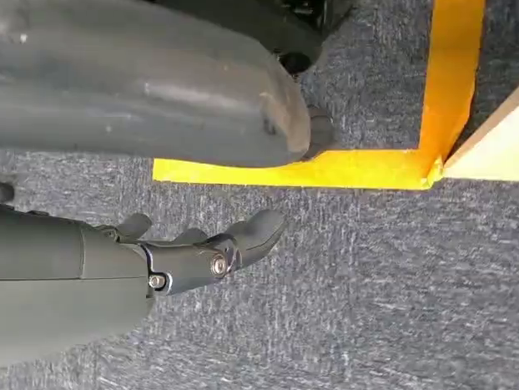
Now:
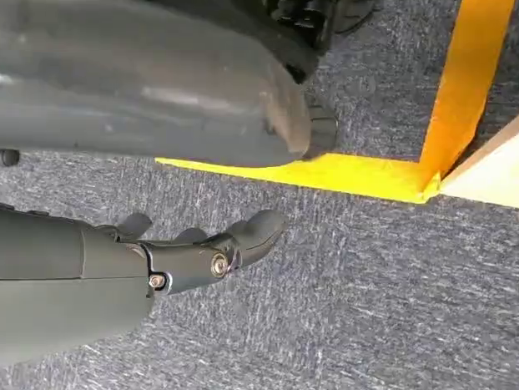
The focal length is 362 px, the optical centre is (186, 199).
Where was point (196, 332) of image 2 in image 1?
[215, 350]
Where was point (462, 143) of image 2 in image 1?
[458, 125]
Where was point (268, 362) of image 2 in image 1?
[293, 371]
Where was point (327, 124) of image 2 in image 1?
[321, 122]
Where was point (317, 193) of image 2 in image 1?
[321, 191]
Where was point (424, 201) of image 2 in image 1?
[429, 186]
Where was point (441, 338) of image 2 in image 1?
[469, 323]
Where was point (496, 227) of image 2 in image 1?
[506, 203]
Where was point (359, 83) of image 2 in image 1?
[347, 79]
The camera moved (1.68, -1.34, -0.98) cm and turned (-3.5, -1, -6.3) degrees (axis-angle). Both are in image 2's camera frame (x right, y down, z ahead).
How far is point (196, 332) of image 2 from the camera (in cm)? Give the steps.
In image 1: (215, 350)
Lens distortion: small
Without the rotation = (215, 350) rotated by (3.5, 1, 6.3) degrees = (205, 327)
Shift in x = 205 - 196 = 9 px, too small to triangulate
Estimated depth ≈ 68.7 cm
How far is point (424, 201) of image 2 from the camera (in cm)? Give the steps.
In image 1: (429, 186)
Lens distortion: small
Without the rotation = (429, 186) rotated by (3.5, 1, 6.3) degrees = (440, 191)
Shift in x = 440 - 424 = 16 px
Pixels from centre = 440 - 186 = 254 px
Depth = (focal length · move right - pixels from centre · move ahead) / shift = (362 · 1.68 - 254 · (-0.98)) / 16 = (608.16 - (-248.92)) / 16 = 857.08 / 16 = 53.6 cm
